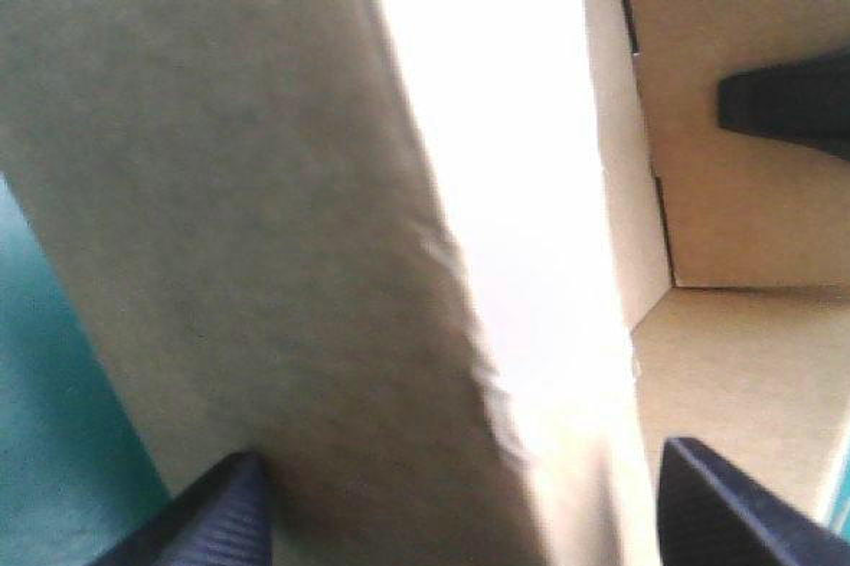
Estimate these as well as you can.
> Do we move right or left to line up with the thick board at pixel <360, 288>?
left
